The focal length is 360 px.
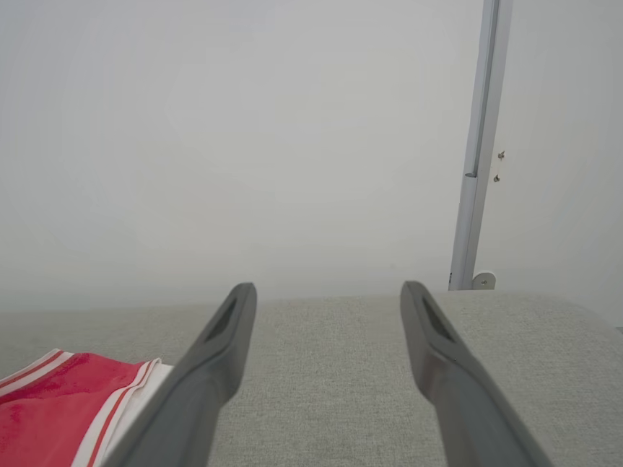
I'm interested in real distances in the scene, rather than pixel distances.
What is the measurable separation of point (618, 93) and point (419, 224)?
1.261 ft

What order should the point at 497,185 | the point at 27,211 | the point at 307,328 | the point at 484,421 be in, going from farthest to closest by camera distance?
the point at 497,185 > the point at 27,211 > the point at 307,328 > the point at 484,421

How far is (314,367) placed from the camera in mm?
333

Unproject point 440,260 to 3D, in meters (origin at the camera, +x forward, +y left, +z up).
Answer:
(0.609, -0.220, -0.047)

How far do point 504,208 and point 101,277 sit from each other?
0.694 m

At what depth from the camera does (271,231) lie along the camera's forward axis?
57.4cm

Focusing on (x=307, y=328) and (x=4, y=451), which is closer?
(x=4, y=451)

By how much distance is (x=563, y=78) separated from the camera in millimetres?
541

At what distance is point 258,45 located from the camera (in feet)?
1.549

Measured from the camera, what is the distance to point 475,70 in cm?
49.2

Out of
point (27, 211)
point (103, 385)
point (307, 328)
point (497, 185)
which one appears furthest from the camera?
point (497, 185)

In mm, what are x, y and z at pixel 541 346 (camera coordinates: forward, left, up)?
(351, -229, -112)

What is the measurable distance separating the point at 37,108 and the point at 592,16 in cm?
80.2

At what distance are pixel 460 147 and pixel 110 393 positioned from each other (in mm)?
524

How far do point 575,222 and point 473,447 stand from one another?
74.3 cm

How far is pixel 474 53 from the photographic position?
0.485 metres

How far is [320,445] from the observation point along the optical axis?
0.858ft

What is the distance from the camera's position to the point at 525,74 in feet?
1.761

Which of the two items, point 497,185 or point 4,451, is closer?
point 4,451

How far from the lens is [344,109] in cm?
50.9

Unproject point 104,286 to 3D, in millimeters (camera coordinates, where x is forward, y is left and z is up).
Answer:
(595, 339, -86)

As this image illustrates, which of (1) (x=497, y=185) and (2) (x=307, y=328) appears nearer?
(2) (x=307, y=328)

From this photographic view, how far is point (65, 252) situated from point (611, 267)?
0.986 meters
